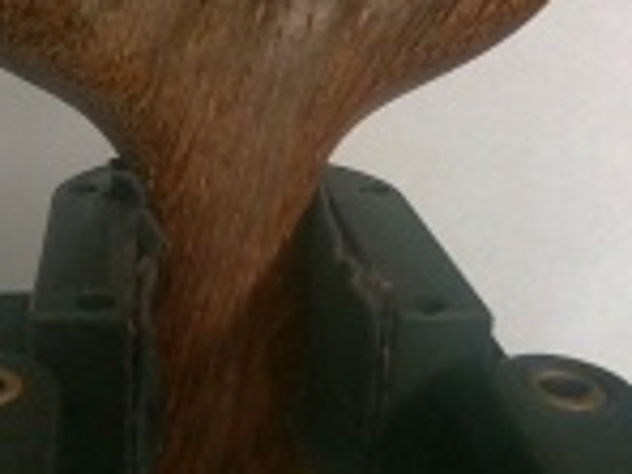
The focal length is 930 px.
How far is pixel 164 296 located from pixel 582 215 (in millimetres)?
137

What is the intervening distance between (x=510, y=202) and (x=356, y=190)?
109 mm

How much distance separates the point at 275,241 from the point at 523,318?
111 mm

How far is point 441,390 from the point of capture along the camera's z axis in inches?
3.09

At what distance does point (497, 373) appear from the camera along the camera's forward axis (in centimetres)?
7.7

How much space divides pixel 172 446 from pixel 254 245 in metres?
0.021

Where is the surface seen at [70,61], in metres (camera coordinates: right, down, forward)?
(-0.024, -0.017, 0.086)

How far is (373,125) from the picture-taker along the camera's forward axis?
0.666 feet

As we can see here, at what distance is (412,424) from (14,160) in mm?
122

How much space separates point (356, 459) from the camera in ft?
0.261

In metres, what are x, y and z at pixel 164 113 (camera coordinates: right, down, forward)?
(-0.015, -0.012, 0.088)

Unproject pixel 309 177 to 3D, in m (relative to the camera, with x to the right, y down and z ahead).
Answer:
(-0.001, -0.006, 0.093)

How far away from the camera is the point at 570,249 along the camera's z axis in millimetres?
203

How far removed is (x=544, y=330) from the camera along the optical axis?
0.633 feet

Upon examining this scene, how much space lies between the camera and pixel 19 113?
18.1 centimetres

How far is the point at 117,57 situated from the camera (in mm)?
87

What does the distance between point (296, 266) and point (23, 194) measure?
9.8cm

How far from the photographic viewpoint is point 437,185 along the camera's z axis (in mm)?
200
